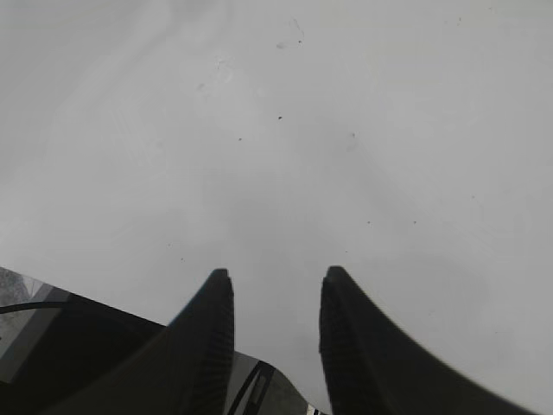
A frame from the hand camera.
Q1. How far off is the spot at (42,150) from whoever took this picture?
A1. I'd say 32.7 centimeters.

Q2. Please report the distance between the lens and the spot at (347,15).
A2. Estimated at 30.1 centimeters.

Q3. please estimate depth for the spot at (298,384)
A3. It's 34.5 centimeters away.

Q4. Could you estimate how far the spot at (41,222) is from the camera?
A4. Approximately 33.7 centimeters.

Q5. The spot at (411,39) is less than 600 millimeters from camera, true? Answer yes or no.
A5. yes

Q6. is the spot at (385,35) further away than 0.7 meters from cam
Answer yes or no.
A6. no

